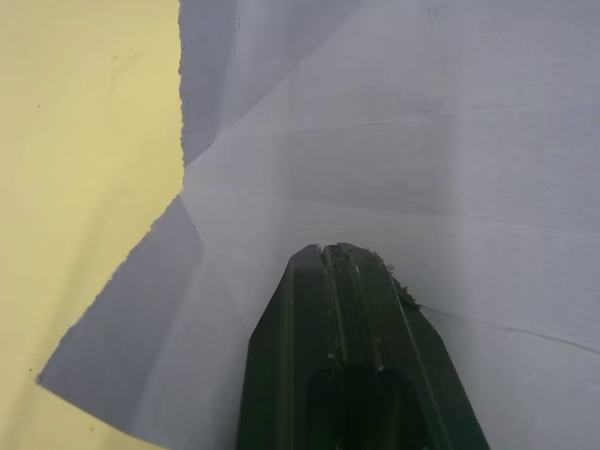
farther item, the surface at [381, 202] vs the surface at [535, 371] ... The surface at [381, 202]
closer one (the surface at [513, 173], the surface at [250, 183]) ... The surface at [513, 173]
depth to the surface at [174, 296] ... 4 inches
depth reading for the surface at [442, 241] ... 4 inches
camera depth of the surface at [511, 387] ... 3 inches
